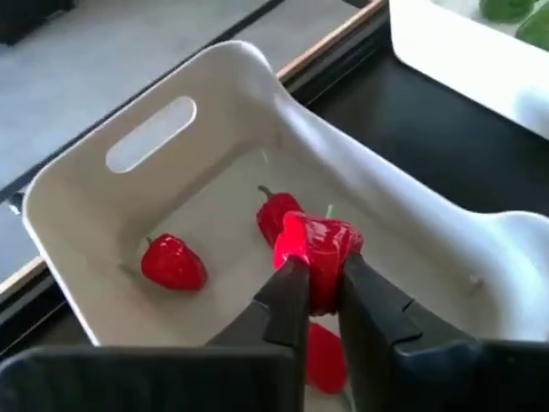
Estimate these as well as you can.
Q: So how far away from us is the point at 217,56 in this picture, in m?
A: 0.201m.
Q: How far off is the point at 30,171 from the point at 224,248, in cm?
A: 170.5cm.
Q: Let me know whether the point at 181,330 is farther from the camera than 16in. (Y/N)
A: N.
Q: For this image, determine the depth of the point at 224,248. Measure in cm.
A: 22.8cm.
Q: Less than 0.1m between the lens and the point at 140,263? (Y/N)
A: N.
